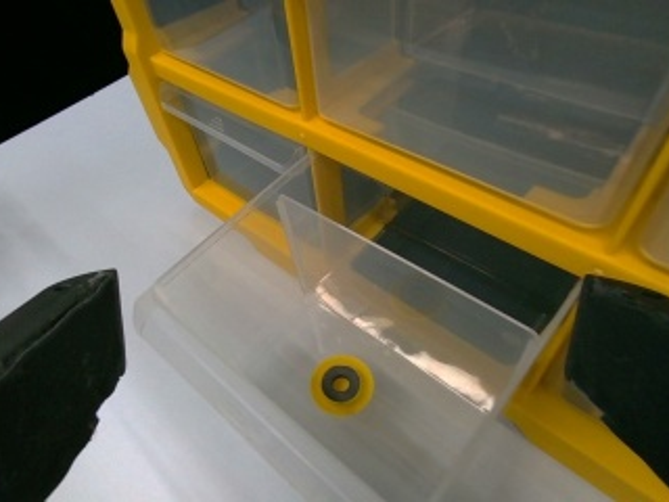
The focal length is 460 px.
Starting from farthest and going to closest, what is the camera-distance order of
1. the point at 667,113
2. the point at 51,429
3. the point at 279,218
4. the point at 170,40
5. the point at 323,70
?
the point at 170,40, the point at 279,218, the point at 323,70, the point at 667,113, the point at 51,429

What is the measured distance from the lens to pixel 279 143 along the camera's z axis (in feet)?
0.704

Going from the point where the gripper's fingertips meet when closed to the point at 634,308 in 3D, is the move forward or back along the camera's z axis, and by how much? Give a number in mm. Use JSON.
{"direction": "back", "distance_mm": 36}

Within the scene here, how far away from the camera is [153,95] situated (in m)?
0.262

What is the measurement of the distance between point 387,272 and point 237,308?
86 mm

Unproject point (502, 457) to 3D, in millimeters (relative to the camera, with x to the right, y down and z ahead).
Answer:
(77, 94, 214)

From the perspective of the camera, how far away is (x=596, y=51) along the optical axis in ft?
0.365

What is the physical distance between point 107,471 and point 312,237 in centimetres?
16.1

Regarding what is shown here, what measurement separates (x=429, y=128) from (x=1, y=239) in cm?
35.6

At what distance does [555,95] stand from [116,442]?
0.250 m

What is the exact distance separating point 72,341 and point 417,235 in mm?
223

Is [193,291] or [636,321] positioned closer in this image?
[636,321]

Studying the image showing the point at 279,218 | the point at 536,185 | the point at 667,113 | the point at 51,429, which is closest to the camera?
the point at 51,429

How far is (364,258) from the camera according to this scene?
0.601ft

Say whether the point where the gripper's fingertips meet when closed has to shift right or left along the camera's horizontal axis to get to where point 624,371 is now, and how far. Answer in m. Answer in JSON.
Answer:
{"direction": "right", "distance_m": 0.048}

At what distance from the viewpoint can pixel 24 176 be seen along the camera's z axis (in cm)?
39.4

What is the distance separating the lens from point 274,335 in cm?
26.5

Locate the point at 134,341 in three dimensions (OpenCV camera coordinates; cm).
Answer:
(-12.3, 5.6, 27.1)

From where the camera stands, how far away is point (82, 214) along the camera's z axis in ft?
1.154

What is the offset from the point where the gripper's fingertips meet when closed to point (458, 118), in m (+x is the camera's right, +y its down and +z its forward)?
(0.039, -0.048, 0.034)

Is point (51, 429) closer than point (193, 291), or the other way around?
point (51, 429)

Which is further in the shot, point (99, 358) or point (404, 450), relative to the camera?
point (404, 450)

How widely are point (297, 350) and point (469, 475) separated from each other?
0.344 feet

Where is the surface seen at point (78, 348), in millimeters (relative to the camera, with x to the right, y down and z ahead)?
(-41, 16, 70)

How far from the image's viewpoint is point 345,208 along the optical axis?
0.249 metres

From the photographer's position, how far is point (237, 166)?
11.03 inches

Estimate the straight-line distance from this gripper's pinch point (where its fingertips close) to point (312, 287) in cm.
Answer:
12.9
